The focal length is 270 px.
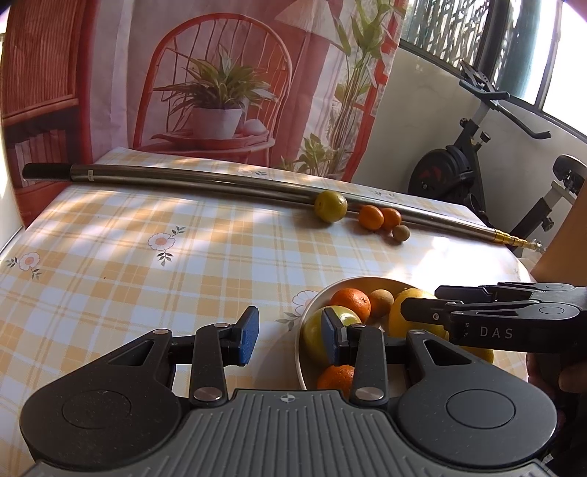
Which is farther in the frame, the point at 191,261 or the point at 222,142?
the point at 222,142

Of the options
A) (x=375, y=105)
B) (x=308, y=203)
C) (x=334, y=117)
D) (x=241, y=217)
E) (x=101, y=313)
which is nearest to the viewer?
(x=101, y=313)

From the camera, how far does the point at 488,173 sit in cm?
114.4

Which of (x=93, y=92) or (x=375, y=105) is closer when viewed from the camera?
(x=93, y=92)

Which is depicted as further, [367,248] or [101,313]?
[367,248]

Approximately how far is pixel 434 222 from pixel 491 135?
1203 millimetres

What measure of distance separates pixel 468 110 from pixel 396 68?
55.6cm

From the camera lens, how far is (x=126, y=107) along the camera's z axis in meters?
0.46

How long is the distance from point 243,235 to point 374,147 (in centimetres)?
137.3

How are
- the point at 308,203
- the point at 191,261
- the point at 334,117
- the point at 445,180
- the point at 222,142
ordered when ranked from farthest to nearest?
the point at 445,180
the point at 334,117
the point at 222,142
the point at 308,203
the point at 191,261

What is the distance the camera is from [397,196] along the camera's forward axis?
1.877 feet

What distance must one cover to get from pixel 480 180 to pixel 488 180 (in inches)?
9.82

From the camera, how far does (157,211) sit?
327 millimetres

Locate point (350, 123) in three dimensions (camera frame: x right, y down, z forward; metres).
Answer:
(0.238, -0.477, 0.956)

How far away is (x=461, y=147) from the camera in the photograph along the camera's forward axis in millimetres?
1106

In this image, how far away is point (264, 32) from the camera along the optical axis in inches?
20.89

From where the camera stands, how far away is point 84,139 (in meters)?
0.43

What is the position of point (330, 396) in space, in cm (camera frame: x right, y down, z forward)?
(1.0, 3.6, 6.0)

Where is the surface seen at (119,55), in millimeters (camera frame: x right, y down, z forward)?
(-343, -392, 371)

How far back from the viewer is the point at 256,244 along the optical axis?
1.057 feet

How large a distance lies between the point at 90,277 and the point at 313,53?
795 millimetres

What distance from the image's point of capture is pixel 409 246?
0.41 metres

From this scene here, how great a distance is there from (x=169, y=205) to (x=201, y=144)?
373 millimetres
